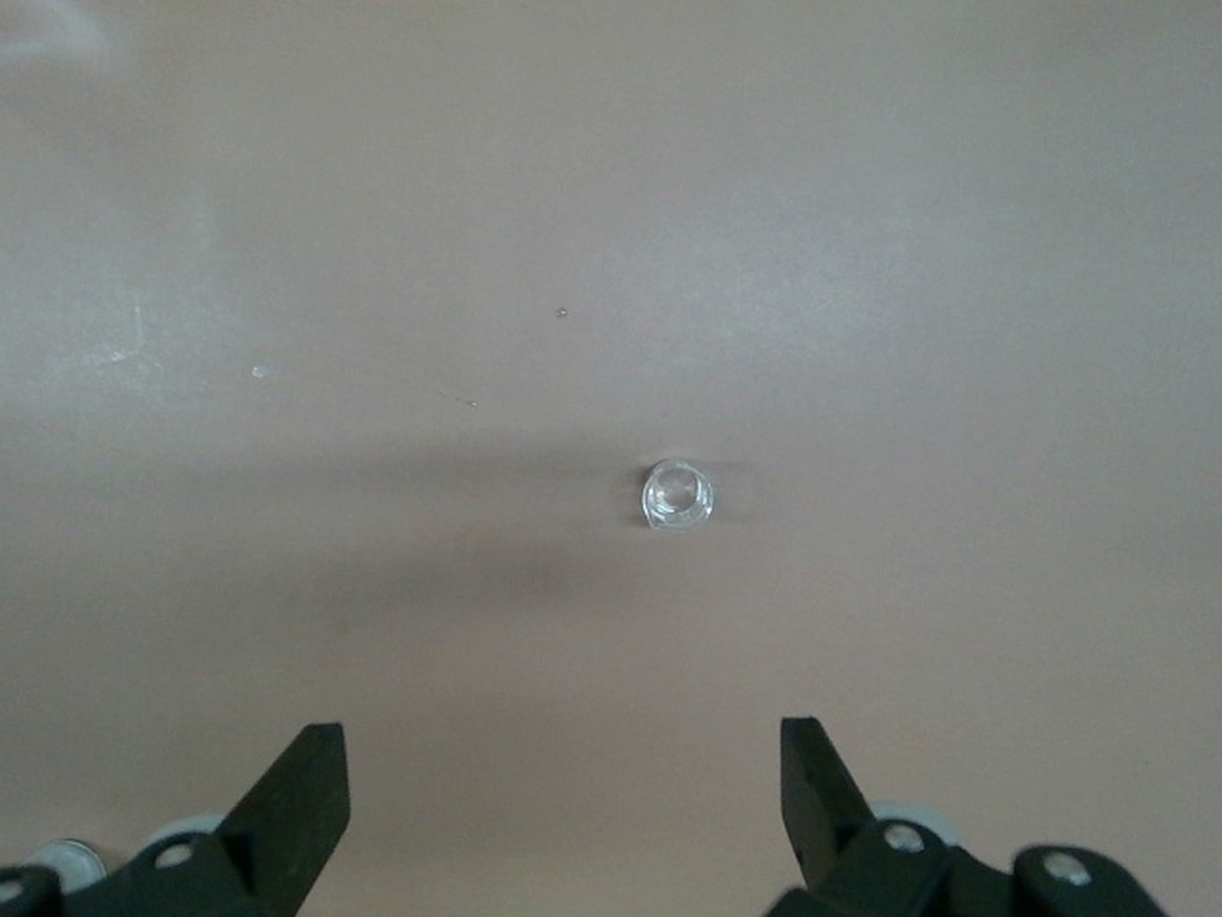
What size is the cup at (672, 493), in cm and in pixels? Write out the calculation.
Actual size ~ 5.6 cm
Edges: (642, 493), (713, 493)
Size in the image = 713 - 642 = 71 px
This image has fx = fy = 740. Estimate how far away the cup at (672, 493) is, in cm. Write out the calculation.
Depth = focal length * actual size / size in the image = 740 * 5.6 / 71 = 58.4 cm
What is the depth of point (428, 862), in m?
0.65
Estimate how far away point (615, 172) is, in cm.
56.3
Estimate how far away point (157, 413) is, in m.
0.60
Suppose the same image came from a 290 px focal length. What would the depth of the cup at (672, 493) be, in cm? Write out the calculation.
Depth = focal length * actual size / size in the image = 290 * 5.6 / 71 = 22.9 cm
